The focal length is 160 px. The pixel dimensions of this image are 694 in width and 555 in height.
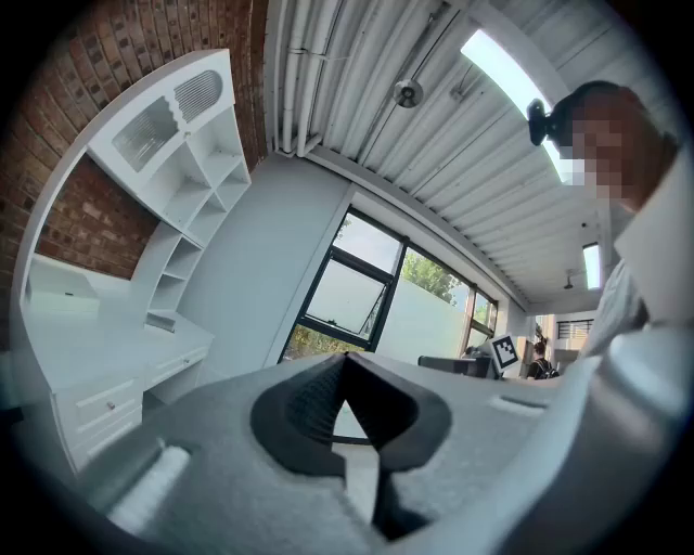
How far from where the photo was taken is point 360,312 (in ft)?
6.25

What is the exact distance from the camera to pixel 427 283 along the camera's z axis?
222.2 cm

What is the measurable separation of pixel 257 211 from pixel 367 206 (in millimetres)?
1260

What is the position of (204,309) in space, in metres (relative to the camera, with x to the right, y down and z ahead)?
(-1.224, 0.293, 1.149)

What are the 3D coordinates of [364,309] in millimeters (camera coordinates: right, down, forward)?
(233, 404, 1925)

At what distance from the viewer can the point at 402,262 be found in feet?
6.79

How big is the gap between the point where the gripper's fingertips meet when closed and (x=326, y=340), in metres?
1.75

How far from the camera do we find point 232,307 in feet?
4.03

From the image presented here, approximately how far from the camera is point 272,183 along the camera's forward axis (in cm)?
151.7

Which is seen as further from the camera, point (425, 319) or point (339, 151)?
point (425, 319)

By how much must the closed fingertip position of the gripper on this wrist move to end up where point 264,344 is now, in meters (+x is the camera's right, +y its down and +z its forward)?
(-0.700, 0.530, 1.141)

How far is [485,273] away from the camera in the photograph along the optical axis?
89.43 inches

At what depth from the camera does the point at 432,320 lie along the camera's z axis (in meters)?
2.14

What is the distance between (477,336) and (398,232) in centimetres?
235.9

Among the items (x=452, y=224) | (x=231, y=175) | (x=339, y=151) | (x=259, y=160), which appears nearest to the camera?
(x=231, y=175)

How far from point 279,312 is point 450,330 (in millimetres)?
2438

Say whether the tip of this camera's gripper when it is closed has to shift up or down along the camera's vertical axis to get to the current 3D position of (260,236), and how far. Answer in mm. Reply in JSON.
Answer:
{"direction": "up", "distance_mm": 417}

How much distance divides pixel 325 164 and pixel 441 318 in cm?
259.6

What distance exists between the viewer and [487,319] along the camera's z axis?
263.0cm

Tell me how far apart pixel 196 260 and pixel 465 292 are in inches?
139.47

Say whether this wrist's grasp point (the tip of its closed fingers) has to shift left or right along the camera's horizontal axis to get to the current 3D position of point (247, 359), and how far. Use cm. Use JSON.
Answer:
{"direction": "left", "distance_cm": 84.0}

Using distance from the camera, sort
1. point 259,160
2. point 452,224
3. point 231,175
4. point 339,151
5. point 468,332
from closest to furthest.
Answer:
point 231,175, point 259,160, point 339,151, point 452,224, point 468,332

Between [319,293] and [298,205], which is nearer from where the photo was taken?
[298,205]

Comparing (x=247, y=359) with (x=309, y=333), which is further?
(x=309, y=333)

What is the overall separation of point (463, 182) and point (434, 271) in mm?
1307

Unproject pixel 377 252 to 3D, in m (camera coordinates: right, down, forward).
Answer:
(0.424, -0.312, 2.095)

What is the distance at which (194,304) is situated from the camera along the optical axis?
112.8 centimetres
